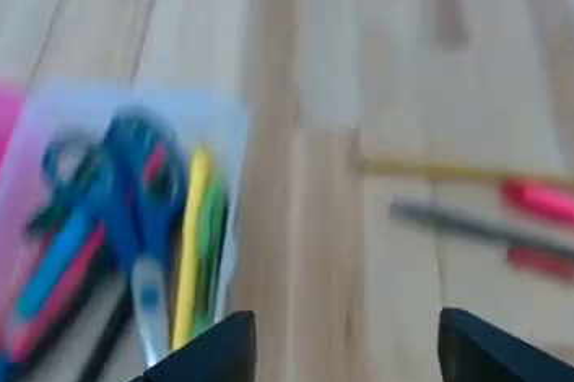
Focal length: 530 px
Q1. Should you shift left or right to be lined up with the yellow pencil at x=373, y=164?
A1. right

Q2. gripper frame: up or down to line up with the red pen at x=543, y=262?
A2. down

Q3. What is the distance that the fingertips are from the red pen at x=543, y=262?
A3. about 24.4 cm

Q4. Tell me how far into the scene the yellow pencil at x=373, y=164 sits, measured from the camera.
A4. about 34.3 cm

